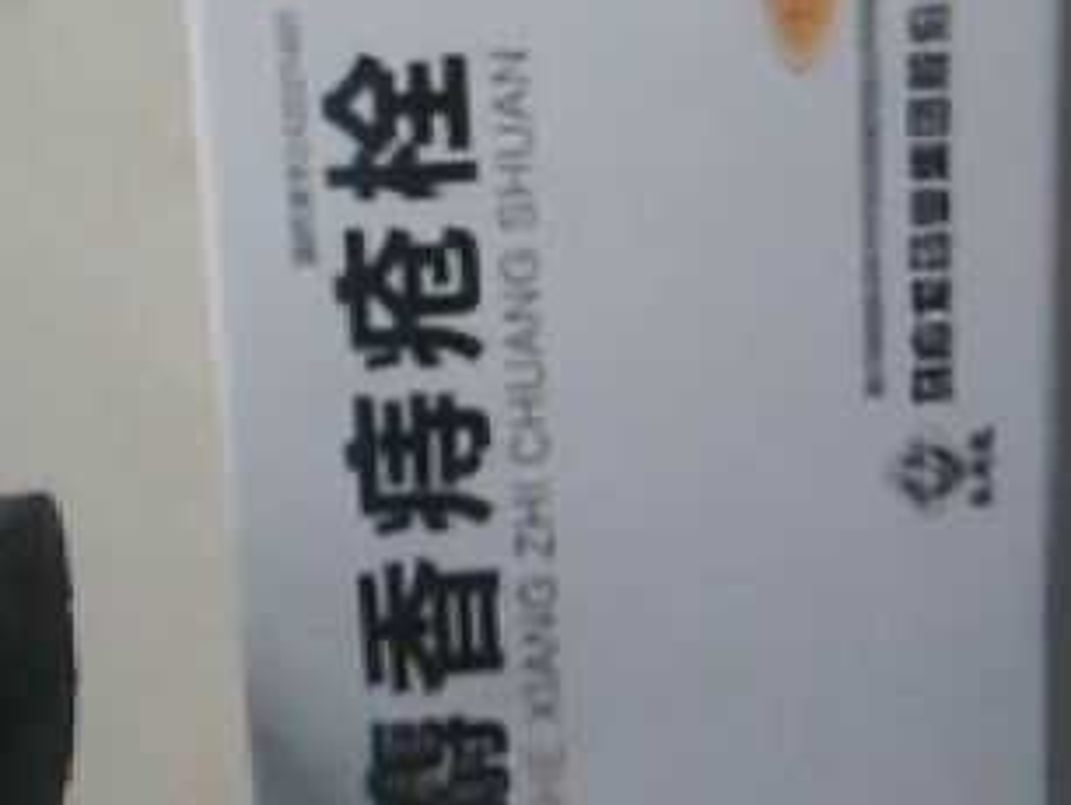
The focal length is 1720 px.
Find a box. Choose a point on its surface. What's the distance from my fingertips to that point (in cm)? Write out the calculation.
Where the fingertips would meet: pixel (661, 630), depth ≈ 12.0 cm
Box: pixel (628, 288), depth ≈ 11.6 cm
Ahead = object depth - fingertip depth = 11.6 - 12.0 = -0.4 cm
Right of the fingertips ≈ -0.2 cm
Down from the fingertips ≈ -2.4 cm
Straight-line distance = sqrt(ahead^2 + right^2 + down^2) = sqrt((-0.4)^2 + (-0.2)^2 + (-2.4)^2) = 2.4 cm
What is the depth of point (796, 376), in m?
0.118
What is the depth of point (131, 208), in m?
0.144
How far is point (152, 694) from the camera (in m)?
0.152
